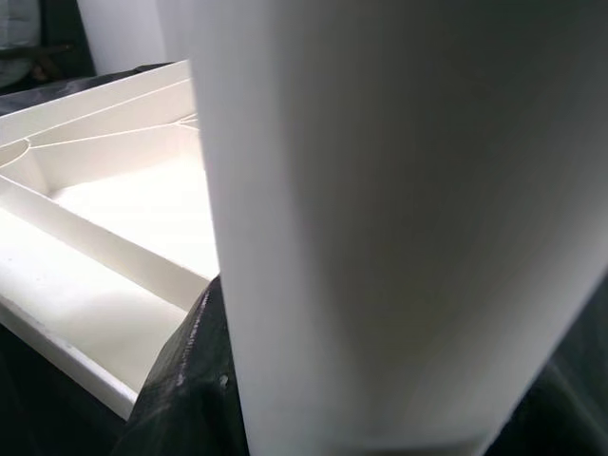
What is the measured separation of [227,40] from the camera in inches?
1.76

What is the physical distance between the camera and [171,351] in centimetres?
6.3

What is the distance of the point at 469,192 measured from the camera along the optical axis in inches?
1.90

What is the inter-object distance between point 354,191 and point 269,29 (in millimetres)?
21

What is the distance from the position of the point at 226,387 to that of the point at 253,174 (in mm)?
32

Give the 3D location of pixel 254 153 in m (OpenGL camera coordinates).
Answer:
(-0.007, 0.009, -0.052)

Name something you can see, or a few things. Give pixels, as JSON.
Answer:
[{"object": "ribbed white tabletop underside", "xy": [105, 229]}, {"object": "white table leg", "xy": [361, 229]}]

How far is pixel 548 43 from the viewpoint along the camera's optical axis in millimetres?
42

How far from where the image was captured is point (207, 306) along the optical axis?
6.8cm

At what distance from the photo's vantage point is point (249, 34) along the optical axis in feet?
0.144

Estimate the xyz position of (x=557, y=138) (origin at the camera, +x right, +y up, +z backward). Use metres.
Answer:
(0.031, 0.011, -0.047)

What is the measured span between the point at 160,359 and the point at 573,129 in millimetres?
68

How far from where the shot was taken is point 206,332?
0.064m

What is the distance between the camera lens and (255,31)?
4.3cm
